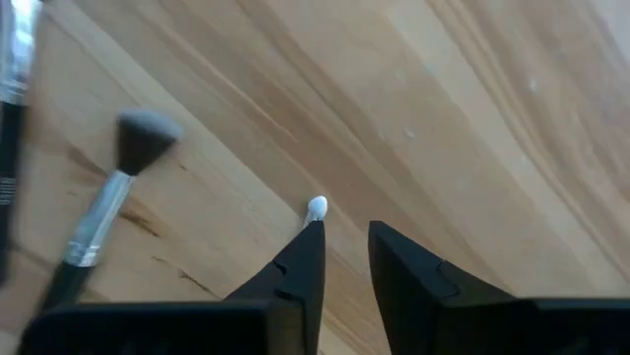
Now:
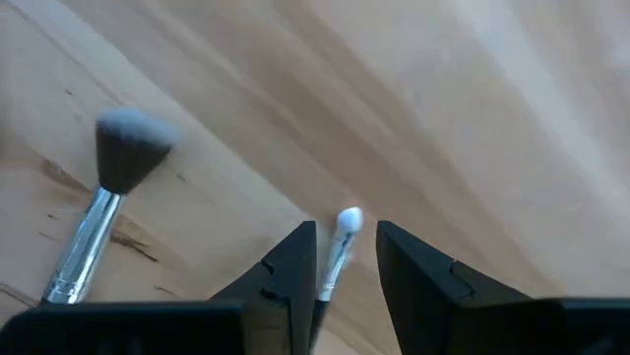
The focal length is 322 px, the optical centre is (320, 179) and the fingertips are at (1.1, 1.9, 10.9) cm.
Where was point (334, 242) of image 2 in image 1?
[305, 224]
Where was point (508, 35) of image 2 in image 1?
[448, 61]
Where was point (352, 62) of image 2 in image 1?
[324, 79]
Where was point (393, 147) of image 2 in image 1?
[354, 148]
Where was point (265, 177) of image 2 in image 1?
[251, 169]
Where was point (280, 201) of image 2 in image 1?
[262, 190]
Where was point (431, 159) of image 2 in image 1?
[386, 158]
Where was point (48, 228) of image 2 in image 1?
[69, 203]
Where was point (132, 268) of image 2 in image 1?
[137, 241]
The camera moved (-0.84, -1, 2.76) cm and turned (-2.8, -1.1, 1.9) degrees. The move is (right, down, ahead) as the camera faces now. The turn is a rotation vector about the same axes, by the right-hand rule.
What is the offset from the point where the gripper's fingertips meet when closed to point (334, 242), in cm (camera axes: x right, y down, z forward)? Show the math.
In image 1: (305, 224)
Lens distortion: small
With the camera's turn undone = (305, 224) rotated by (2.8, 1.1, -1.9) degrees = (312, 208)
Shift in y = 208 - 242 = -34 px
Pixels from centre = 208 - 179 = 29 px
Depth = (focal length * move down - pixels from centre * move ahead) / shift = (322 * (-1) - 29 * 2.76) / (-34) = (-322 - 80.04) / (-34) = -402.04 / (-34) = 11.8 cm
Right of the camera = (x - centre x) * depth / focal length = (334 - 320) * 11.8 / 322 = 0.5 cm
Down from the camera = (y - centre y) * depth / focal length = (242 - 179) * 11.8 / 322 = 2.3 cm
From the fingertips = (right, down, depth) - fingertips = (0.5, 2.3, 11.8) - (1.1, 1.9, 10.9) = (-0.6, 0.4, 0.9) cm
If I closed now, would that point be between the fingertips? maybe
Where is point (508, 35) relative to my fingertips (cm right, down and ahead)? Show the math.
In image 1: (448, 61)
Lens distortion: small
With the camera's turn undone = (448, 61) rotated by (2.8, 1.1, -1.9) degrees = (453, 37)
Shift in x = 453 - 508 = -55 px
Pixels from centre = 453 - 320 = 133 px
Depth = (focal length * move right - pixels from centre * move ahead) / shift = (322 * (-0.84) - 133 * 2.76) / (-55) = (-270.48 - 367.08) / (-55) = -637.56 / (-55) = 11.6 cm
Right of the camera ~ 6.9 cm
Down from the camera ~ -5.3 cm
From the fingertips = (right, down, depth) - fingertips = (6.9, -5.3, 11.6) - (1.1, 1.9, 10.9) = (5.8, -7.2, 0.7) cm
If I closed now, would that point be between the fingertips? no
